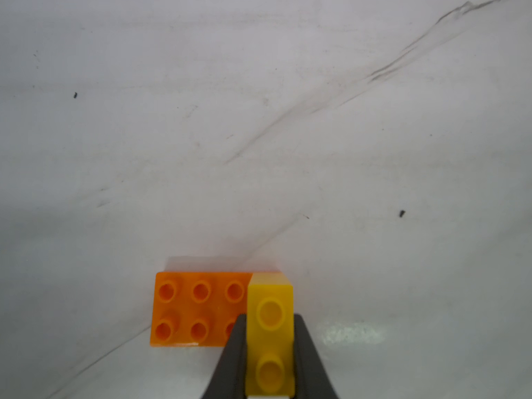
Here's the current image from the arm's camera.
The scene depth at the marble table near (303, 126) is 5.6 inches.
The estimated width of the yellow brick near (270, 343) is 0.6 inches.
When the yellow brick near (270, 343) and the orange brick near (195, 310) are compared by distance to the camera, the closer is the yellow brick.
